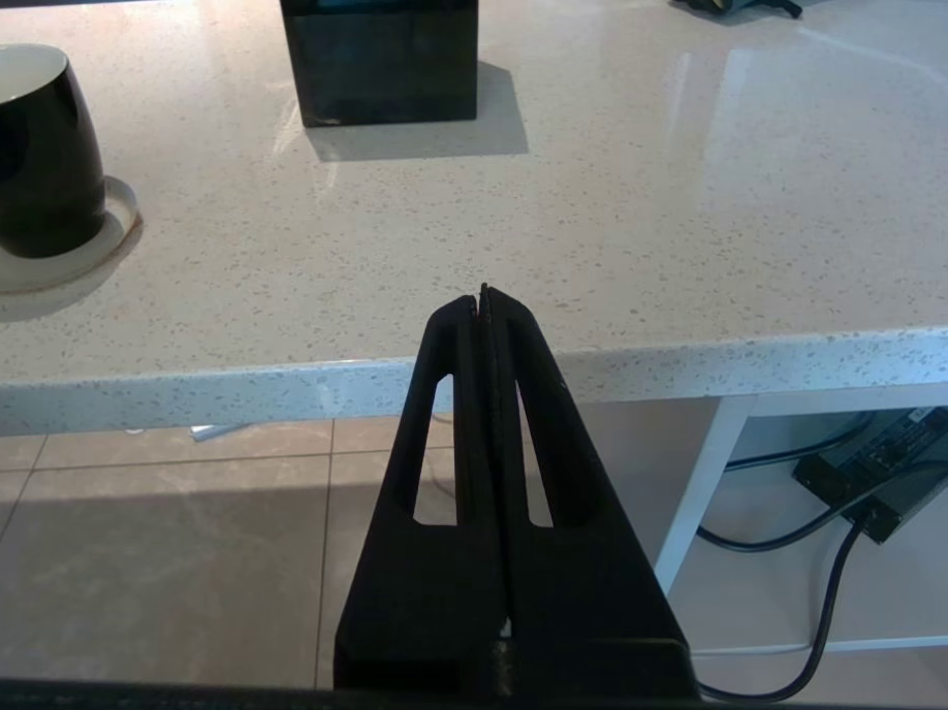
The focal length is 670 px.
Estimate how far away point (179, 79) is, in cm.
50.7
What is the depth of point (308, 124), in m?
0.445
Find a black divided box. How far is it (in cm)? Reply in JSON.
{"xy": [378, 20], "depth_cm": 41.1}
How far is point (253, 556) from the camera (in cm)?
113.5
